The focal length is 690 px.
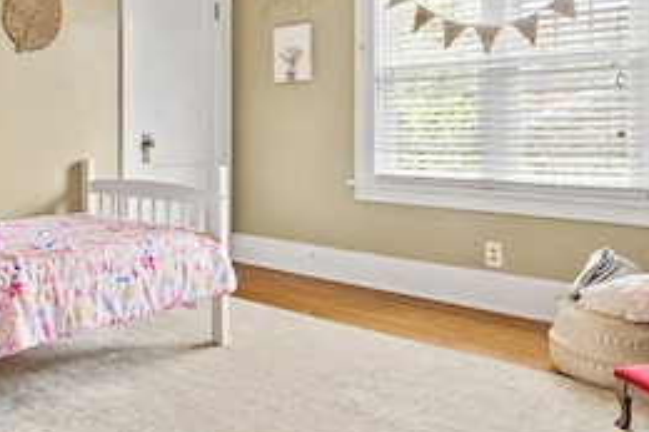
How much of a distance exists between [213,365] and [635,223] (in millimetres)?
2182

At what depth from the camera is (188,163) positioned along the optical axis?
483cm

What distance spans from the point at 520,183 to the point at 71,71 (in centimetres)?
261

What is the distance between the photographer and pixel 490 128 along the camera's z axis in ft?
13.6

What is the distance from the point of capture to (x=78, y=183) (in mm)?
4001

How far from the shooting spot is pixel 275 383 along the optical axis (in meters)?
2.88

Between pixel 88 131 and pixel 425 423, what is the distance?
2566 mm

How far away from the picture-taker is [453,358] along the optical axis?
334cm

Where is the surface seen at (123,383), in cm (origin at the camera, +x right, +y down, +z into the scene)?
(-82, 67, 275)

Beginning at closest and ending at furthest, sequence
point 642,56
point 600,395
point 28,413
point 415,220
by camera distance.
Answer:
point 28,413, point 600,395, point 642,56, point 415,220

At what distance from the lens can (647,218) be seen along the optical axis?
12.3ft

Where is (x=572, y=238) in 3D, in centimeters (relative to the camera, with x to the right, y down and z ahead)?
(121, 9, 398)

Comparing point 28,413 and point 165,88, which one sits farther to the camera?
point 165,88

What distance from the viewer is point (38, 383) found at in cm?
266

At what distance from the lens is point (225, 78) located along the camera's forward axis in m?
5.02

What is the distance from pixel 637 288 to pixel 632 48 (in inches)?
48.8

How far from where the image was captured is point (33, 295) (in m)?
2.34

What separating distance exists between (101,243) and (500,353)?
6.21 feet

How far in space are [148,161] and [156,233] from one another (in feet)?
5.00

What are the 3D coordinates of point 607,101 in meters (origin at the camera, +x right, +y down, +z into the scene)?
(1.35, -0.60, 3.80)

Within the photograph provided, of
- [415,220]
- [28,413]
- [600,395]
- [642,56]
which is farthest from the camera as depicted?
[415,220]
